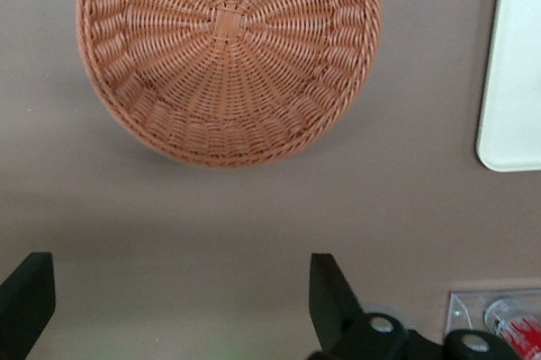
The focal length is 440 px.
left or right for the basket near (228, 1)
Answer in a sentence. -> With the gripper as reference, the basket near (228, 1) sits to the right.
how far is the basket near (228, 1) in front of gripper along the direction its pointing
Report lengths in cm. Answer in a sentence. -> The along-axis distance from the fingertips to the basket near (228, 1) works out to 31.5 centimetres.
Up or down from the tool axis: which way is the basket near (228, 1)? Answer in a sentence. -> To aim directly at the basket near (228, 1), the end effector must shift, in its own frame, up.
